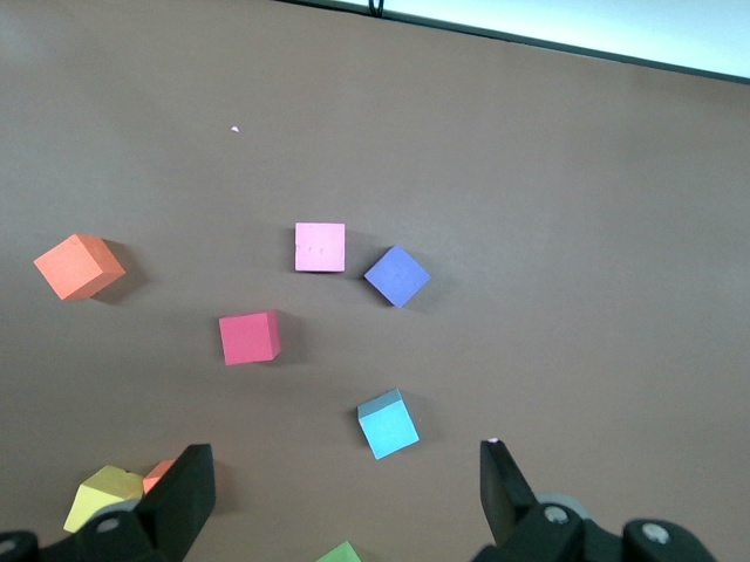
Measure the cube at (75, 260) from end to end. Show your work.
Physical span ≈ 7.4 cm
Edges: (62, 241), (96, 292)
Apparent span = √((96 - 62)² + (292 - 241)²) = 61 px
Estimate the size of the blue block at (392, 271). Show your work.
Physical span ≈ 6.2 cm
Edges: (380, 259), (415, 293)
Apparent span = √((415 - 380)² + (293 - 259)²) = 49 px
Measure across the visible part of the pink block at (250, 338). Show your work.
Physical span ≈ 5.7 cm
Edges: (247, 315), (254, 360)
Apparent span = √((254 - 247)² + (360 - 315)²) = 46 px
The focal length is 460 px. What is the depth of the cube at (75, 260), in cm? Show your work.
Depth = focal length × physical span / apparent span = 460 × 7.4 / 61 = 55.8 cm
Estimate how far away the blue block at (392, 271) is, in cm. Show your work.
Depth = focal length × physical span / apparent span = 460 × 6.2 / 49 = 58.2 cm
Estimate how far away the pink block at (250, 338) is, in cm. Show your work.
Depth = focal length × physical span / apparent span = 460 × 5.7 / 46 = 57.0 cm
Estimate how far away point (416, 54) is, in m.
0.623
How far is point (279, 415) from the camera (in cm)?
62.5
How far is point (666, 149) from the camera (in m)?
0.639
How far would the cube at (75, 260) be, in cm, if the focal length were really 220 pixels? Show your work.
Depth = focal length × physical span / apparent span = 220 × 7.4 / 61 = 26.7 cm
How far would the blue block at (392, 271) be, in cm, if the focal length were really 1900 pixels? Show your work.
Depth = focal length × physical span / apparent span = 1900 × 6.2 / 49 = 240.4 cm
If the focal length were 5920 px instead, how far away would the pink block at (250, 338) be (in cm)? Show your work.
Depth = focal length × physical span / apparent span = 5920 × 5.7 / 46 = 733.6 cm
